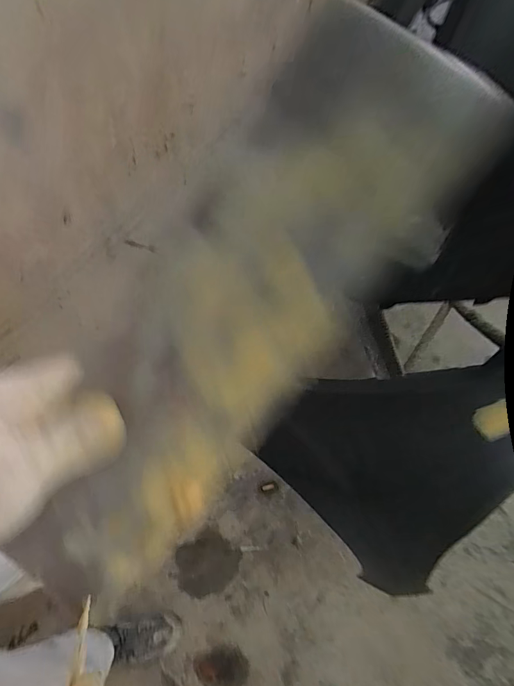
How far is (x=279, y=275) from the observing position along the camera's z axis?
193 mm

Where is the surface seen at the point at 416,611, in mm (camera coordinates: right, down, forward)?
(414, 699, 941)

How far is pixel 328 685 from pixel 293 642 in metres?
0.126

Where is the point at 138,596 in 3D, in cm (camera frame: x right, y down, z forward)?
(-33.6, 72.3, 98.3)

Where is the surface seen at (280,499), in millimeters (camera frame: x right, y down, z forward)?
(71, 487, 1129)

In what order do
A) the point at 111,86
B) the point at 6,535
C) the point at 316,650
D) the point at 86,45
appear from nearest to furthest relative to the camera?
the point at 6,535, the point at 316,650, the point at 86,45, the point at 111,86

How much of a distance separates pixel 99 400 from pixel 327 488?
1.234ft

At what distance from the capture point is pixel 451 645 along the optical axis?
3.135ft

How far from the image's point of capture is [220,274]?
19.5 cm

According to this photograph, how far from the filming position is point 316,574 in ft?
3.339

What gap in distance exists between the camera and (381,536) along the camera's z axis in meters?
0.524

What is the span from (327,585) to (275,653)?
0.219 meters

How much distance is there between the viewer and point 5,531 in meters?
0.183

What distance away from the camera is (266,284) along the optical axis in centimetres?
19.5

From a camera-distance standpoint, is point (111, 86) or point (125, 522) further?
point (111, 86)

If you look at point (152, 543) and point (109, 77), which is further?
point (109, 77)

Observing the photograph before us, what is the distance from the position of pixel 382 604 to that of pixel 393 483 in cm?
77.0

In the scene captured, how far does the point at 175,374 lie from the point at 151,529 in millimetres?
88

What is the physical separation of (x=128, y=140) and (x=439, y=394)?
159.5 centimetres

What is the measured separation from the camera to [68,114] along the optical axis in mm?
1265

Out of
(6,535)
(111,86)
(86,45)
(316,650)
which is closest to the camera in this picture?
(6,535)

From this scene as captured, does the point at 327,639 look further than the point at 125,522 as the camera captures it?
Yes

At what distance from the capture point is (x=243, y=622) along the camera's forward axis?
958mm
